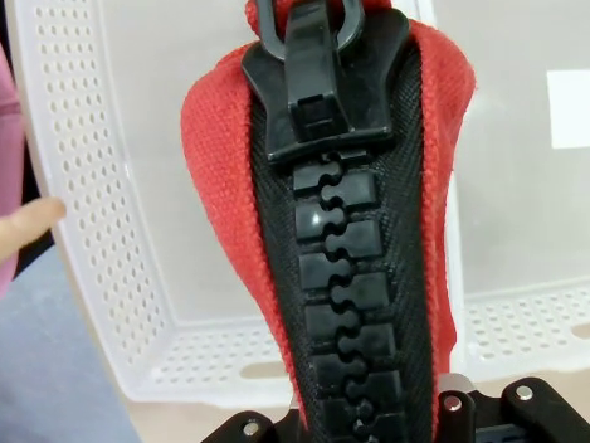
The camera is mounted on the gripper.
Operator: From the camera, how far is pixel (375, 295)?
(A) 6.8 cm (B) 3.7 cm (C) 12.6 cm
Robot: A
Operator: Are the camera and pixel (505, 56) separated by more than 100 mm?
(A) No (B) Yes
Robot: B
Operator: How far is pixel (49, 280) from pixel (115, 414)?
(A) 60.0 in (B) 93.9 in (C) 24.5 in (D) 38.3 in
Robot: C
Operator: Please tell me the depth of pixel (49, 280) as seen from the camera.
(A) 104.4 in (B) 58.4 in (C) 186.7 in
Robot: B
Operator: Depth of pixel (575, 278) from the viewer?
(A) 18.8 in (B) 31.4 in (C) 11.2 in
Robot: C
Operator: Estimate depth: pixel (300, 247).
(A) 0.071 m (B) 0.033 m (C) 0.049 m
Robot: A
